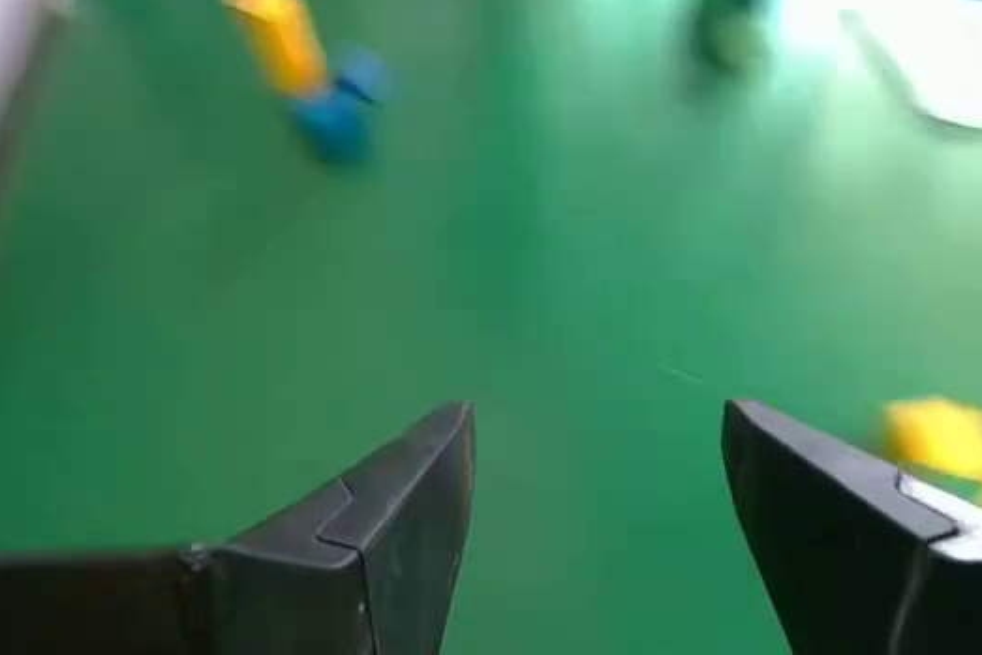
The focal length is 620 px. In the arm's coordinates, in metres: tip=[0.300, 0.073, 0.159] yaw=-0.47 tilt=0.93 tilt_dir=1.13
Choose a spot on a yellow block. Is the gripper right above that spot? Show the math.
Yellow block: pixel (947, 438)
Where the gripper would land: (592, 591)
Error right in the image ≈ 0.152 m
Error up in the image ≈ 0.055 m
Image right, in the arm's axes = (cos(yaw), sin(yaw)) = (cos(-0.47), sin(-0.47)) = (0.892, -0.453)
Image up, in the arm's axes = (-sin(yaw), cos(yaw)) = (0.453, 0.892)
Move = error right × image right + error up × image up = 0.152 × (0.892, -0.453) + 0.055 × (0.453, 0.892) = (0.160, -0.020) m
New position = tip + move = (0.300, 0.073) + (0.160, -0.020) = (0.460, 0.053) m
Distance to move = √(0.160² + (-0.020)²) = 0.161 m
Lined up (within 0.02 m)? 0.161 ≥ 0.02, so no
